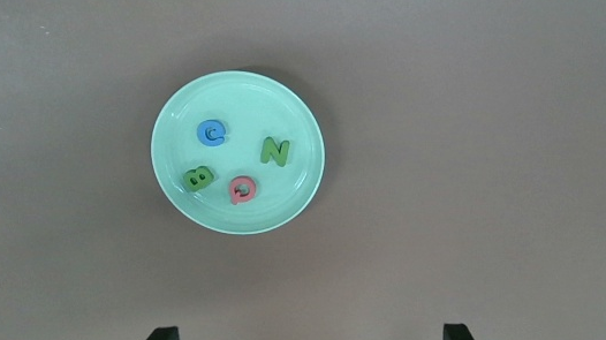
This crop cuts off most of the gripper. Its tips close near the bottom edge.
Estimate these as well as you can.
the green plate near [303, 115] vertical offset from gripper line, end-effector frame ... Up 8.1 centimetres.
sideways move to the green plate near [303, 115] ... Left 3.0 centimetres.
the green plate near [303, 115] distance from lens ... 52.1 centimetres.
